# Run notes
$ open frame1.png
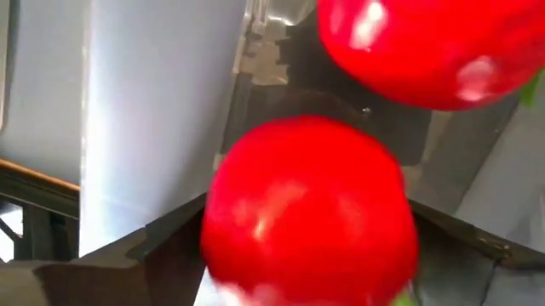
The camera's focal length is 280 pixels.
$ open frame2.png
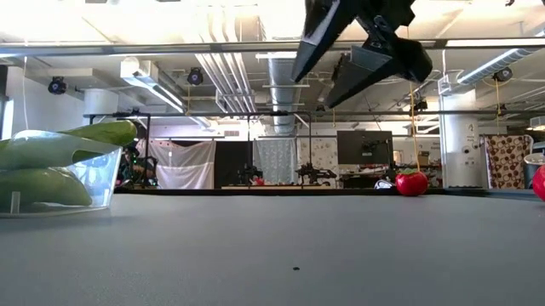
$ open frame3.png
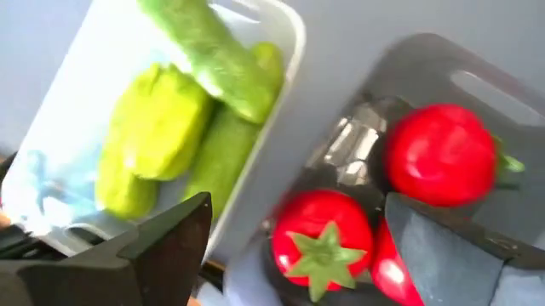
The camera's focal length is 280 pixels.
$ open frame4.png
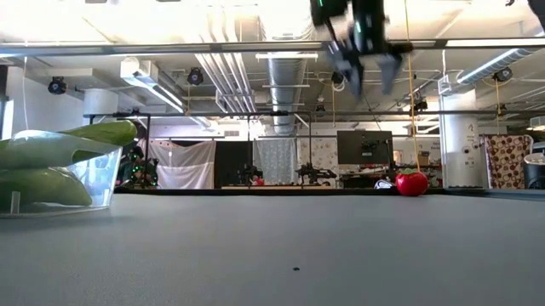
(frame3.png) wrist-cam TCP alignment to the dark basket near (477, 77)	right by 15.6cm, up by 4.0cm
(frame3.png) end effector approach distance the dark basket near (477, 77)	13.7cm
